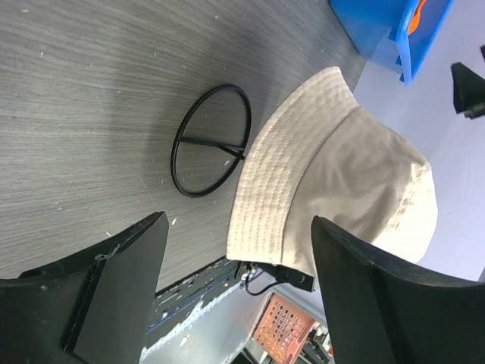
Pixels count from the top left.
What distance is the blue bin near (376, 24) from the camera at? 40.8 cm
How distant is the beige hat from the gripper fingertips? 12.3 cm
Quick one: lateral offset from the jaws to the blue bin? 18.6 cm to the right
